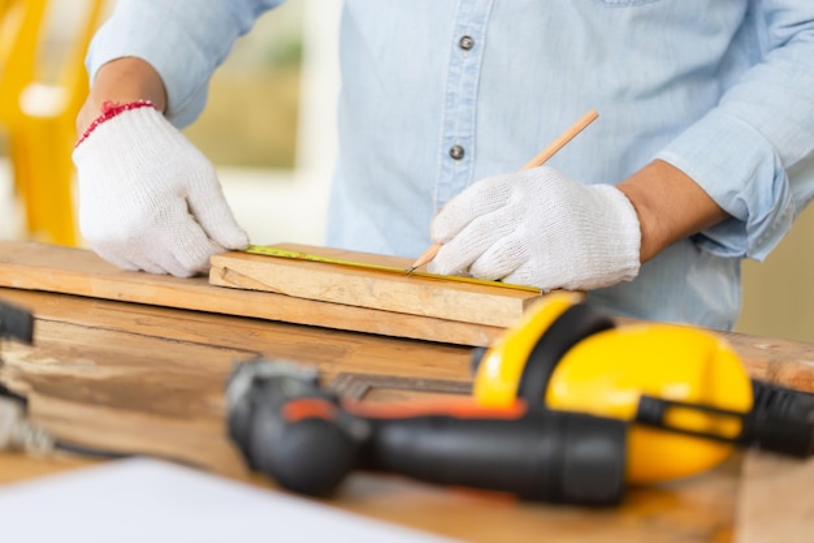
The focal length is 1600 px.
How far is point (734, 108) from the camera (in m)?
1.281
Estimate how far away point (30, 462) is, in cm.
80.6
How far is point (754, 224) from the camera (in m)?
1.282
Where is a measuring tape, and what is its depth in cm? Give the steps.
Position in the image: (384, 268)
Edges: (243, 250), (540, 292)
Size in pixels = √((540 - 243)² + (292 - 250)²) = 300 px
Real size ≈ 22.6 cm
Depth = focal length · real size / size in pixels = 1600 · 22.6 / 300 = 120.5 cm
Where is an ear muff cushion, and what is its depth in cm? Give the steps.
Position in the image: (558, 348)
Edges: (518, 396), (593, 307)
Size in pixels = √((593 - 518)² + (396 - 307)²) = 116 px
Real size ≈ 6.0 cm
Depth = focal length · real size / size in pixels = 1600 · 6.0 / 116 = 82.8 cm
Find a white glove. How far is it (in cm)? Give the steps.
Position in the image: (540, 232)
Edges: (431, 227), (639, 237)
Size in pixels = √((639 - 431)² + (237 - 227)²) = 208 px
Real size ≈ 15.0 cm
Depth = focal length · real size / size in pixels = 1600 · 15.0 / 208 = 115.4 cm
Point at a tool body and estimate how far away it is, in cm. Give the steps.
Position in the image: (419, 442)
Edges: (232, 418), (622, 465)
Size in pixels = √((622 - 232)² + (465 - 418)²) = 393 px
Real size ≈ 19.0 cm
Depth = focal length · real size / size in pixels = 1600 · 19.0 / 393 = 77.4 cm
